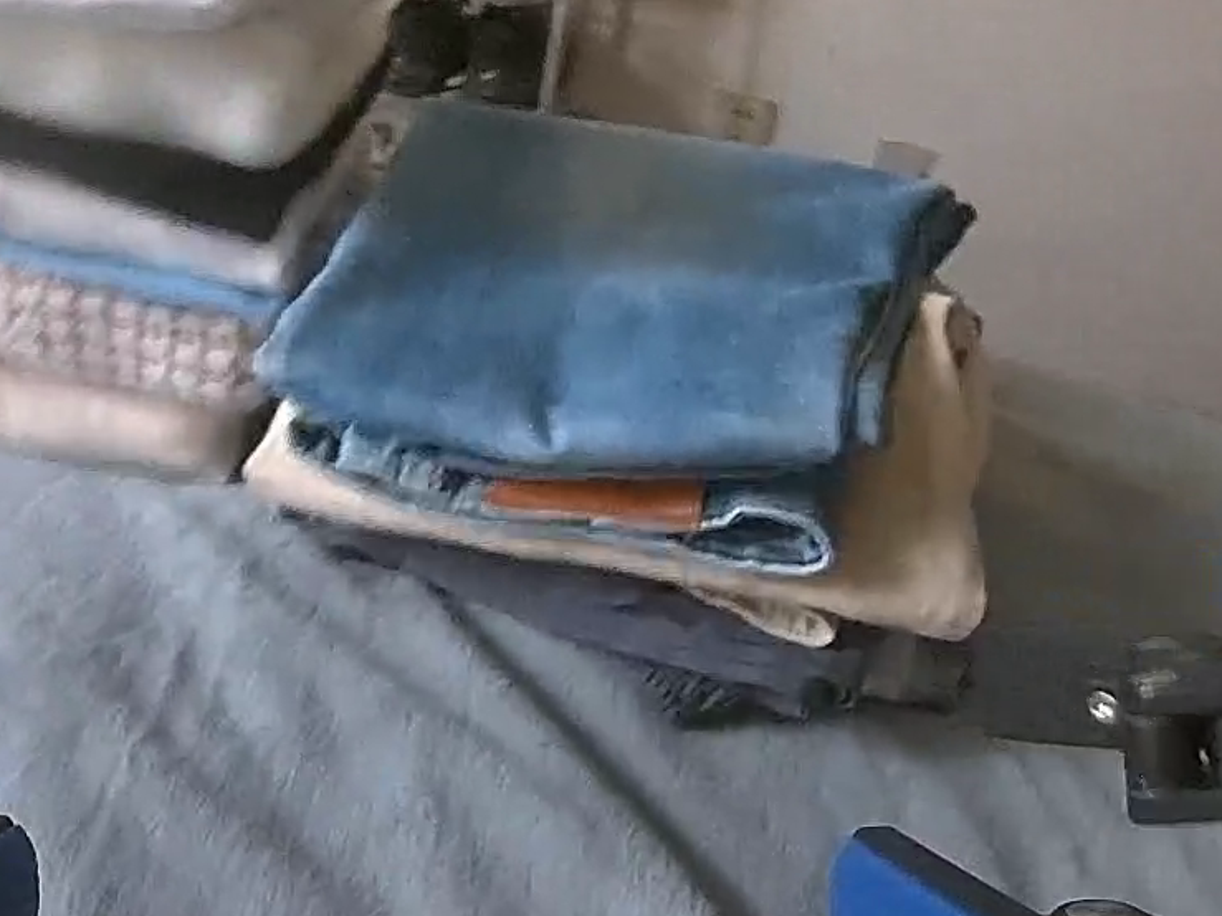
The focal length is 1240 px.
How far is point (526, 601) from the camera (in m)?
0.431
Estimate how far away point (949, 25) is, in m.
1.249
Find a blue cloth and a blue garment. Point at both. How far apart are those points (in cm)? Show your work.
Blue cloth: pixel (553, 293), depth ≈ 40.1 cm
Blue garment: pixel (763, 524), depth ≈ 36.6 cm
Difference across the image ≈ 9.8 cm
Depth difference = 40.1 − 36.6 = 3.5 cm
Distance = √(difference across the image² + depth difference²) = √(9.8² + 3.5²) = 10.4 cm
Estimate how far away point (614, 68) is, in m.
1.350
